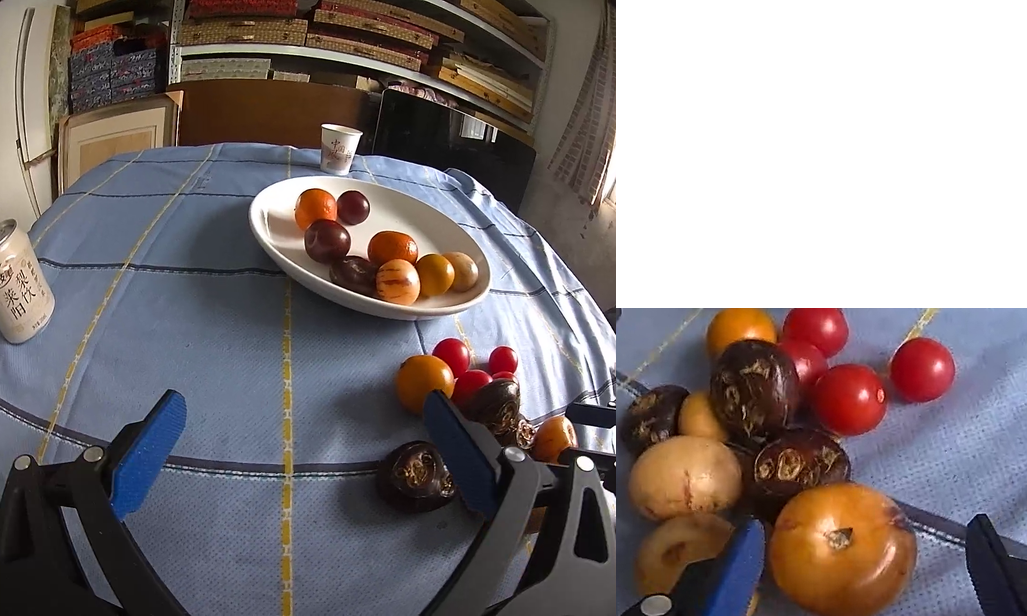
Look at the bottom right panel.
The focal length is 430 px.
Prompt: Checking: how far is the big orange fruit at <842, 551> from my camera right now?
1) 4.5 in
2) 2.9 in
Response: 1) 4.5 in

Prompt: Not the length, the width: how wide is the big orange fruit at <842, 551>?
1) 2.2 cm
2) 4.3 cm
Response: 2) 4.3 cm

